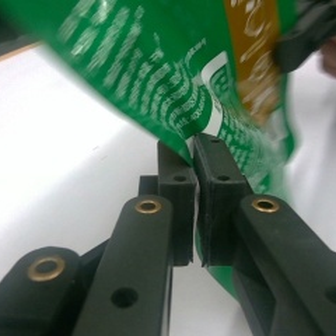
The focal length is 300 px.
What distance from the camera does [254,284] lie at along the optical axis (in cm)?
7.7

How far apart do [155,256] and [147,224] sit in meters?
0.011

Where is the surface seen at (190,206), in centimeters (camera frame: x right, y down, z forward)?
(0.7, 1.1, 8.8)

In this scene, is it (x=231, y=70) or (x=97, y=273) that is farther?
(x=231, y=70)

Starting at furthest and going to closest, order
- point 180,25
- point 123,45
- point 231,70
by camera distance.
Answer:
1. point 231,70
2. point 180,25
3. point 123,45

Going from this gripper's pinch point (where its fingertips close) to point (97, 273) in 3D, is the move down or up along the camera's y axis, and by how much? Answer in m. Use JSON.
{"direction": "down", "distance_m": 0.024}

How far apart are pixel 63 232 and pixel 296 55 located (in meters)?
0.191

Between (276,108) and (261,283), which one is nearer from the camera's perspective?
(261,283)

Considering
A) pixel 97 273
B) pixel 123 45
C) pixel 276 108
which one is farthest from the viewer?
pixel 276 108

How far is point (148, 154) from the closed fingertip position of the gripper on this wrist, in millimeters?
169

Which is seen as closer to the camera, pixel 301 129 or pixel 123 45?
pixel 123 45

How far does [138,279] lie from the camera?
55mm

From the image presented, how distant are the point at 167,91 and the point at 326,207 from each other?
173 millimetres

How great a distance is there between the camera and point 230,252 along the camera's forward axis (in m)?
0.090

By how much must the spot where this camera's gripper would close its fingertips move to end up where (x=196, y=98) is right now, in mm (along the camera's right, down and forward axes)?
(6, -22, 10)

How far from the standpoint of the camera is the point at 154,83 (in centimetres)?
11.0

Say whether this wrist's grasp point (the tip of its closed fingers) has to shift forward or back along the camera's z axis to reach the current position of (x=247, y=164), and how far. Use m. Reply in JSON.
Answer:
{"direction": "forward", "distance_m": 0.049}

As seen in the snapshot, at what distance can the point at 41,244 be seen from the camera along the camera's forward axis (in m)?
0.208

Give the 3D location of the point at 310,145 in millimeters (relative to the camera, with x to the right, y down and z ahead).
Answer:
(132, -21, 281)

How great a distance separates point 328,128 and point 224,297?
0.209 meters

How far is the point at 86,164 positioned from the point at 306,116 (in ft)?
0.742

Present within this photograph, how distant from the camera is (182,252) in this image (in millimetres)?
90

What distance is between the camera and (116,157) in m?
0.274

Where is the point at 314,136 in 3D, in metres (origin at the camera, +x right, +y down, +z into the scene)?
(0.140, -0.030, 0.289)

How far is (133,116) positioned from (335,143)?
0.824ft

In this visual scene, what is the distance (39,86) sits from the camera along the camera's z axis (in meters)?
0.380

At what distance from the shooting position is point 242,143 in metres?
0.152
